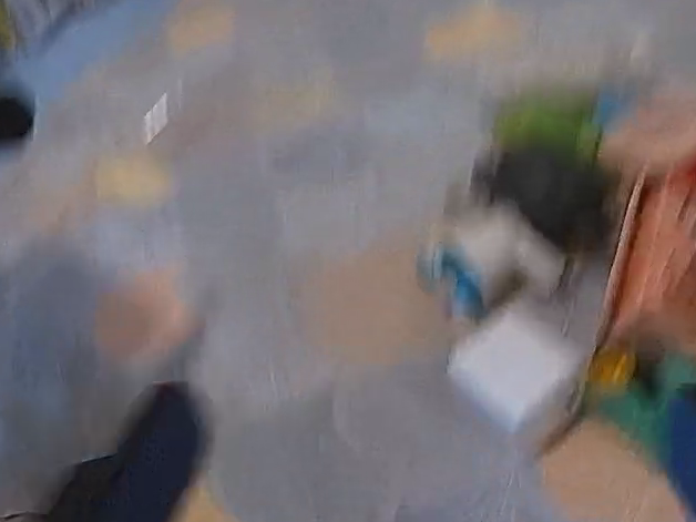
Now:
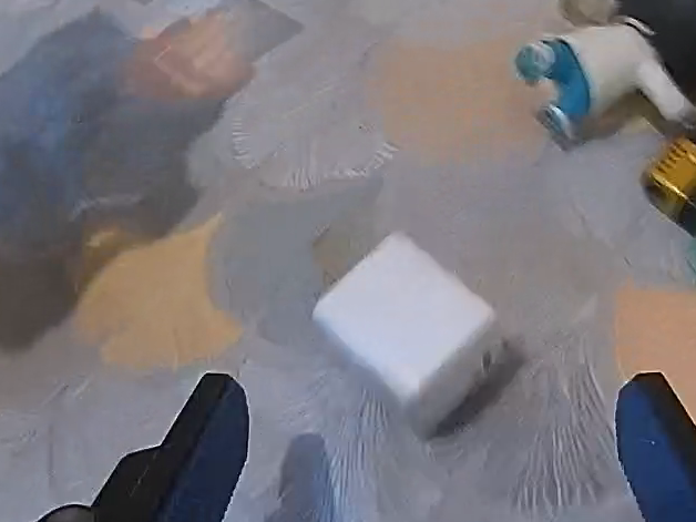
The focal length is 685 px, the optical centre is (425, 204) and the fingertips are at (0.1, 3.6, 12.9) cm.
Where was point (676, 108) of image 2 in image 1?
[551, 277]
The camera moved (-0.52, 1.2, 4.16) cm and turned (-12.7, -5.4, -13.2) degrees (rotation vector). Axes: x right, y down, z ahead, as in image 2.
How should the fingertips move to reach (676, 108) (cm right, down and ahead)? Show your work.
Match in image 1: (551, 277)
Lens distortion: too large to triangulate
Depth by eye: about 16.5 cm
Right of the camera: about 6.4 cm
Down from the camera: about -2.4 cm
From the fingertips = (right, down, depth) - fingertips = (6.4, -2.4, 16.5) - (0.1, 3.6, 12.9) = (6.3, -6.0, 3.6) cm
Between the fingers? no
